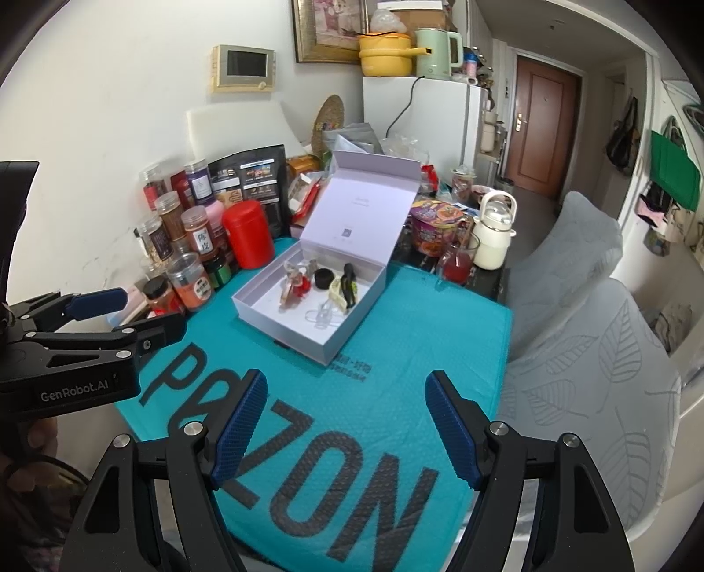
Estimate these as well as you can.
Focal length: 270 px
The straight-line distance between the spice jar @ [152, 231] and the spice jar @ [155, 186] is 13 centimetres.
